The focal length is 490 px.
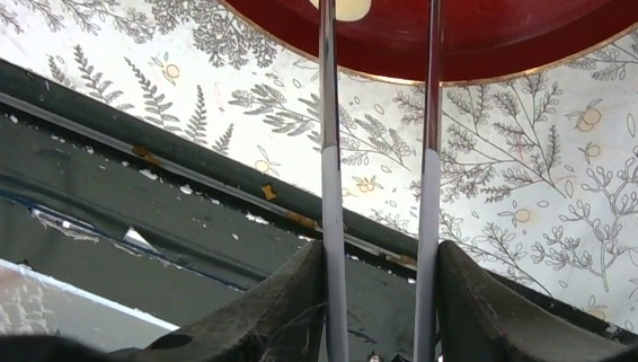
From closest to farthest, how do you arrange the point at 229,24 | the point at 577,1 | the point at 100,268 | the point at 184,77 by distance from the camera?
the point at 577,1, the point at 229,24, the point at 184,77, the point at 100,268

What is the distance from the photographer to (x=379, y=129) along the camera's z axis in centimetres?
27.7

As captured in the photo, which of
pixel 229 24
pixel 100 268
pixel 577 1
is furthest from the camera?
pixel 100 268

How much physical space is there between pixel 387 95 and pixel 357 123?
0.024 metres

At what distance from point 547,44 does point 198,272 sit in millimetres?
267

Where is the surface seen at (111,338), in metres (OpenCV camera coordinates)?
(-0.163, 0.125, 0.407)

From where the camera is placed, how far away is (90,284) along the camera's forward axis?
381 mm

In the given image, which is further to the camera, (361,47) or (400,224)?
(400,224)

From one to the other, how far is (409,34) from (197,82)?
0.124 meters

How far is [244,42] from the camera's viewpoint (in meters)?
0.272

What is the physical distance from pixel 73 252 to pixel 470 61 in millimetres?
302

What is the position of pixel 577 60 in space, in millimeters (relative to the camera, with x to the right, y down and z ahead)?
(132, -62, 234)

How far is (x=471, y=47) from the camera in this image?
0.240 meters

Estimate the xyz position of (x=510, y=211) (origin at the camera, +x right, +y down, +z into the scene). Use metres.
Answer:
(0.115, 0.018, 0.281)

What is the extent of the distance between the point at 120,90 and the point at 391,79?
16.5 cm

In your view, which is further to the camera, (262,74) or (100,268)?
(100,268)

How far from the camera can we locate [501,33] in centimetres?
23.4

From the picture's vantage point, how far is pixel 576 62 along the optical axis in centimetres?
23.4

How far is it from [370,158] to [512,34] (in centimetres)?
10.3

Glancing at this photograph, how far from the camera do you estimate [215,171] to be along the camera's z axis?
1.088 feet

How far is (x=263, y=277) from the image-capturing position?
34.5cm

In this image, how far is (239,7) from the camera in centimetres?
23.8

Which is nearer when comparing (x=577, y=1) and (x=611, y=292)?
(x=577, y=1)
